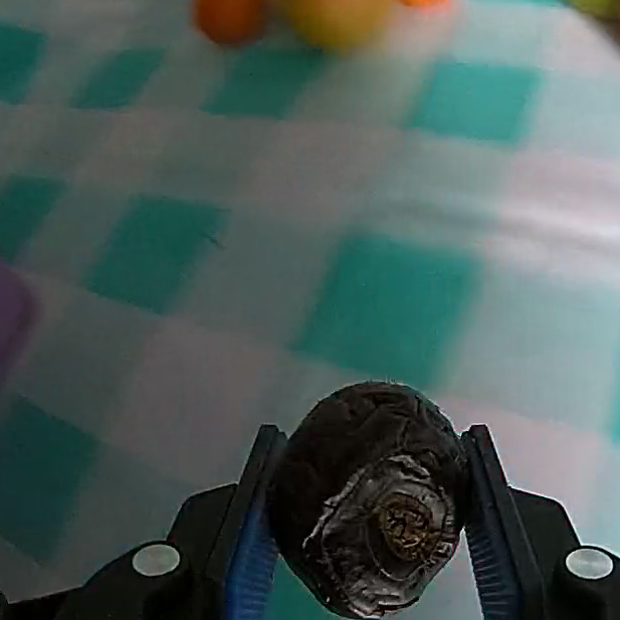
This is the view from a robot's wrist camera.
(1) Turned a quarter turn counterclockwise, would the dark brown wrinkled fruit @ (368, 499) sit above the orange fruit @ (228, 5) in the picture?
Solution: yes
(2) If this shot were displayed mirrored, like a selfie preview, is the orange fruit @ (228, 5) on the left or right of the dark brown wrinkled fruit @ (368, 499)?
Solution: right
